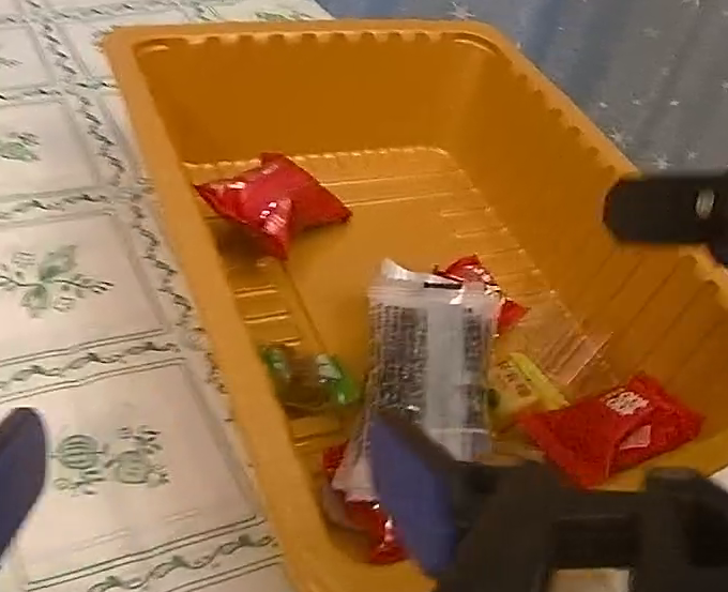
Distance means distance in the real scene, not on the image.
Operator: How far from point (368, 148) is point (65, 128)? A rough figure will do. Don't use digits.
Robot: one hundred fifty-five millimetres
Operator: If I'm looking through this camera, how far away is point (65, 128)? A rough figure will do. Don't use digits.
Robot: three hundred sixty-seven millimetres
Operator: camera to point (368, 148) distance pls
A rough figure will do. Don't use digits.
Robot: four hundred thirteen millimetres
Operator: What's the z-distance of point (567, 44) from the camera? A rough figure will do. Don't use digits.
Robot: one thousand forty-nine millimetres
Operator: How distant is point (143, 31) from point (567, 44)? A rough figure will do. Don't use digits.
Robot: eight hundred forty-four millimetres
Operator: How far does the camera sit from point (143, 31)? A rough figure will do. Don't use digits.
Robot: three hundred thirty-three millimetres
